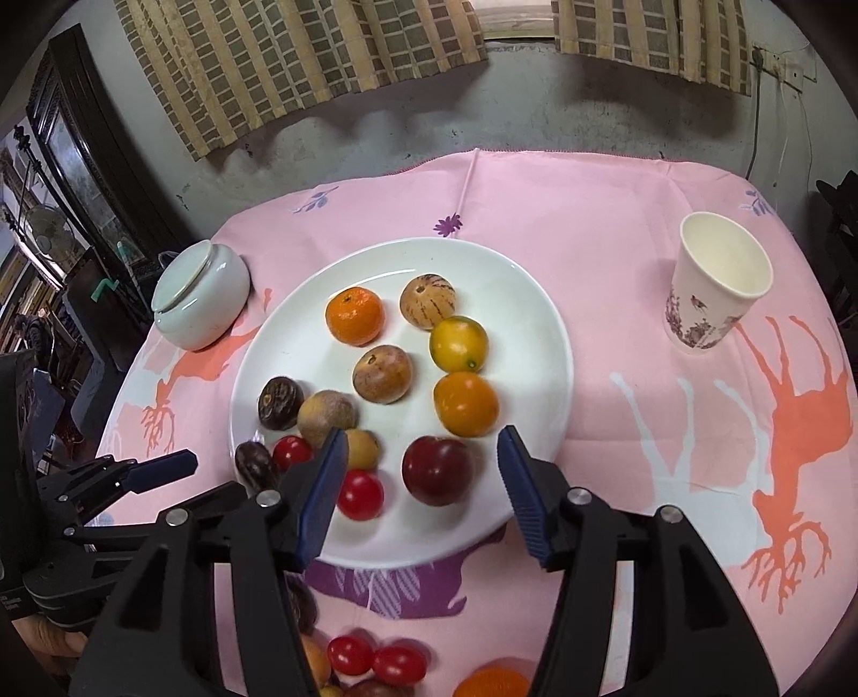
After a vertical flip (top swapped with bottom), which half of the image would the white ceramic jar be in, right or left?
Answer: left
If this photo were cropped to just its left half, would most of the pink cloth located at (606, 211) survive the crop?
Answer: no
Sliding the white ceramic jar straight sideways out of the frame, which way is the shorter trip, right or left?
Answer: left
If a list named the large orange located at (353, 313) as the bulky one and the white ceramic jar as the compact one, would the list contain an error?
Answer: yes
